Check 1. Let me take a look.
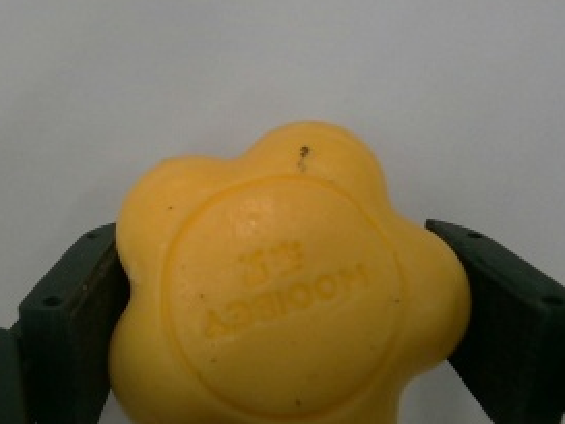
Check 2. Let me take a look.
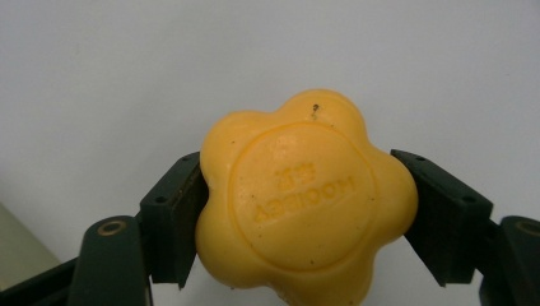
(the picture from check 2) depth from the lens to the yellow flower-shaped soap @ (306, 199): 6.4 cm.
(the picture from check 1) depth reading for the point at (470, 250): 8.4 cm.
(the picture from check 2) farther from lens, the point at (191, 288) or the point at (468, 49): The point at (468, 49).
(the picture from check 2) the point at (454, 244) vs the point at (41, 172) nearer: The point at (454, 244).
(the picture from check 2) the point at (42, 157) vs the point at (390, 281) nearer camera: The point at (390, 281).
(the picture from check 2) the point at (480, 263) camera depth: 6.7 cm.
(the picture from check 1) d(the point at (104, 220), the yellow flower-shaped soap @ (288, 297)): 6.3 cm.
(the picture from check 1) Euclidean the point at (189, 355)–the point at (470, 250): 5.3 cm.
